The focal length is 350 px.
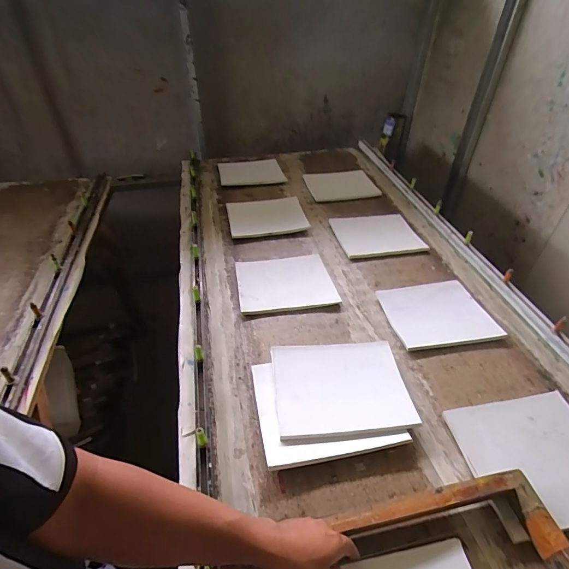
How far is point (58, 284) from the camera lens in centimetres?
91.4

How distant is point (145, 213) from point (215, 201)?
1.906 ft

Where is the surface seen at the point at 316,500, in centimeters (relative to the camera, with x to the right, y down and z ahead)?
(5.4, 36.2, 59.1)

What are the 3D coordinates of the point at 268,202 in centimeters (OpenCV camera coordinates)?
(-5.6, -29.3, 125.8)

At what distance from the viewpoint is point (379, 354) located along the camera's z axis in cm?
77.1

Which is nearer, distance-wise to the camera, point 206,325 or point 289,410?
point 289,410

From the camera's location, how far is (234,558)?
16.06 inches

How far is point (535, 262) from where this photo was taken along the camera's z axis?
128.0cm

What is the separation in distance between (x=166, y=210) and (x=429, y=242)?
123.3 centimetres

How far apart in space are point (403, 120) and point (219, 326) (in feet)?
4.760

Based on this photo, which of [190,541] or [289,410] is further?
[289,410]

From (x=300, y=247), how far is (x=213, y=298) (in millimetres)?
334

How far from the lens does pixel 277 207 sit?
1232mm

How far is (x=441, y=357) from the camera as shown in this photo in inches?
31.94

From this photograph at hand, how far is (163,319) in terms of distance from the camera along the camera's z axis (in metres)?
1.617

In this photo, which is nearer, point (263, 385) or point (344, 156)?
point (263, 385)

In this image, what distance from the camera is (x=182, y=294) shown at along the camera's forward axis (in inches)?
36.87

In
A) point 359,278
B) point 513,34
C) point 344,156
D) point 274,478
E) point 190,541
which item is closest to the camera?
point 190,541

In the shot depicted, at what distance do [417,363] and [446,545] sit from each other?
34.5 centimetres

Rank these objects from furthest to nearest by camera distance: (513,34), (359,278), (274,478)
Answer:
(513,34), (359,278), (274,478)

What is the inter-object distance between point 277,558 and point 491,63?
5.088 ft

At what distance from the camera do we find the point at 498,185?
135.3cm

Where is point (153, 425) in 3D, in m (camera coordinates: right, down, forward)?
(-0.564, 0.609, 1.520)
